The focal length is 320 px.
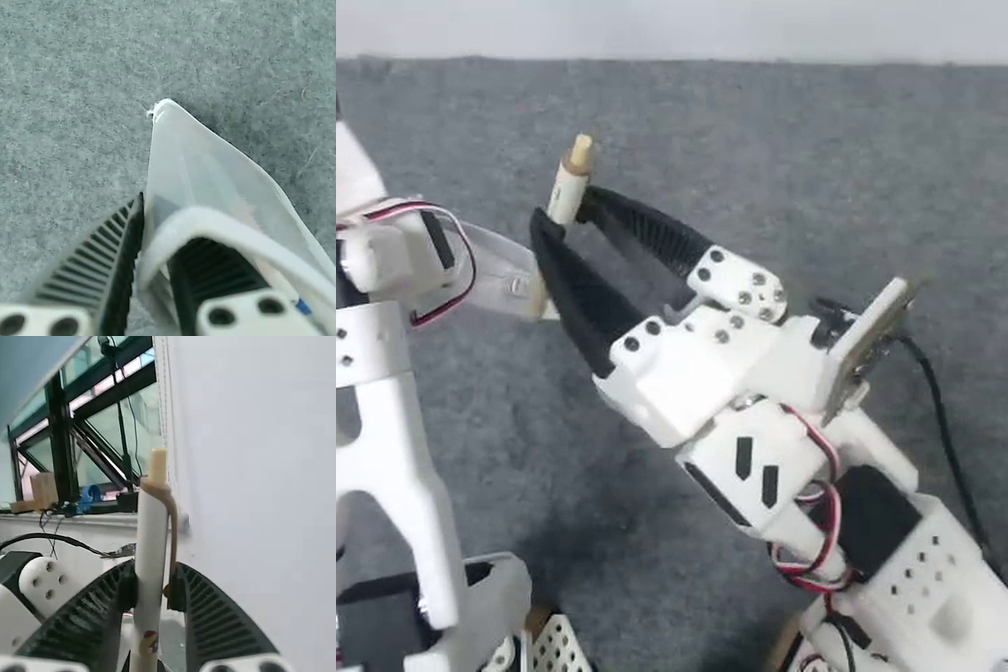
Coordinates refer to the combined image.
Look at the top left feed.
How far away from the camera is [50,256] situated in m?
0.278

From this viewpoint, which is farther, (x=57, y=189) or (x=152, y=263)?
(x=57, y=189)

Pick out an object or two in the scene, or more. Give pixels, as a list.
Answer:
- translucent white pouch (214, 182)

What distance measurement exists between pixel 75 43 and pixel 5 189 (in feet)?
0.476

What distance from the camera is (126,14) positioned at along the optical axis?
304 millimetres

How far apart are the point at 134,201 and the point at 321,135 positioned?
25.5 cm

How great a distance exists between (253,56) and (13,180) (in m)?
0.255

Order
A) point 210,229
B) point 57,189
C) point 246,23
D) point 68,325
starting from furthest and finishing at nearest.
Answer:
1. point 246,23
2. point 57,189
3. point 210,229
4. point 68,325

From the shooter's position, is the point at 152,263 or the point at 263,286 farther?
the point at 152,263

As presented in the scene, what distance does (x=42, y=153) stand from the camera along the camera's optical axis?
0.933 ft

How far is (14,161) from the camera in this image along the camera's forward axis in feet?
0.924

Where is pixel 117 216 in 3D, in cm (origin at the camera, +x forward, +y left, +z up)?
(11.6, 1.8, -1.8)

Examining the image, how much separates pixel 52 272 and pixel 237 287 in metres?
0.050

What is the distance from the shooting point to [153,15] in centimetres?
30.7

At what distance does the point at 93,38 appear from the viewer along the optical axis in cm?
29.8

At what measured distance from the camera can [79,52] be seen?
295mm

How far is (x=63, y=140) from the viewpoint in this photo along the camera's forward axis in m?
0.287

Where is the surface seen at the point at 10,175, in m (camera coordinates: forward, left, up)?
(0.281, 0.137, -0.006)
